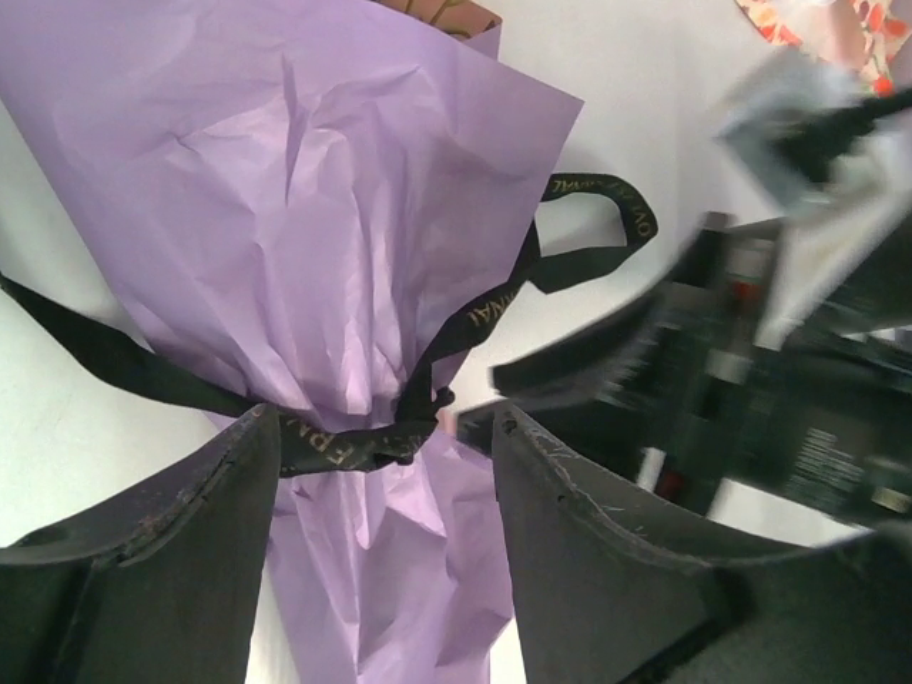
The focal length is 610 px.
1. Looking at the image, how far left or right of the fingertips is the black ribbon at [341, 445], in inches?
left by 0.7
2. What's the approach-axis offset to the black ribbon at [341, 445] from the fingertips, in inches? Number only.
1.5
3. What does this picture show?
Black gripper fingers reach toward a crinkled sheet of purple paper tied with a black ribbon on a white surface, with a blurred dark mechanical object at the right.
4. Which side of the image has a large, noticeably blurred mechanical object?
The right side
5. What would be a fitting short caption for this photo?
Robotic grippers at a ribbon-tied purple wrap
